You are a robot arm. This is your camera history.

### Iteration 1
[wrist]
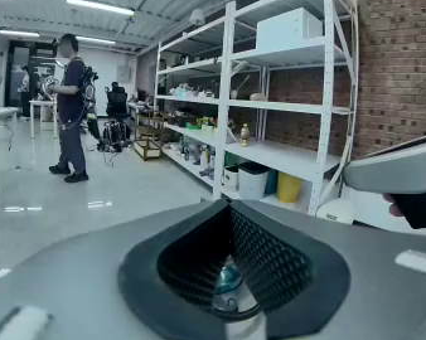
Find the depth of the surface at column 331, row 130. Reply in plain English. Seen from the camera, the surface at column 331, row 130 lies at a depth of 5.0 ft.
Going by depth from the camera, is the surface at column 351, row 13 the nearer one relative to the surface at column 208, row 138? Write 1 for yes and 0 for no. 1
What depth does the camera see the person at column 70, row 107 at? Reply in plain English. As far as I can tell, the person at column 70, row 107 is 5.3 ft from the camera.
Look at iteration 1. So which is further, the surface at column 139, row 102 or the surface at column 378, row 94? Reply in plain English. Between the surface at column 378, row 94 and the surface at column 139, row 102, the one that lies farther from the camera is the surface at column 139, row 102.
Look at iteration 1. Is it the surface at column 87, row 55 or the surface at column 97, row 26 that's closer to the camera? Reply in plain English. Between the surface at column 87, row 55 and the surface at column 97, row 26, the one closer to the camera is the surface at column 97, row 26.

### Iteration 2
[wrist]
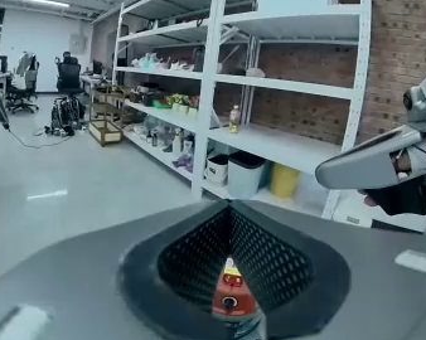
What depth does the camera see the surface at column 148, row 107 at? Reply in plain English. The z-distance from the camera to the surface at column 148, row 107 is 6.2 ft.
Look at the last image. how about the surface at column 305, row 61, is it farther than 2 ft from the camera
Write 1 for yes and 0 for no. 1
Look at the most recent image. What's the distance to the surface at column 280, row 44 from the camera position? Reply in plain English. Seen from the camera, the surface at column 280, row 44 lies at a depth of 4.5 ft.
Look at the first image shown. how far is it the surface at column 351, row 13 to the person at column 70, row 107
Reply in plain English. Measured in 3D, the distance from the surface at column 351, row 13 to the person at column 70, row 107 is 9.1 ft.
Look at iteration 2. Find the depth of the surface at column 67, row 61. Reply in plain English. Along the camera's viewing axis, the surface at column 67, row 61 is 10.6 ft out.
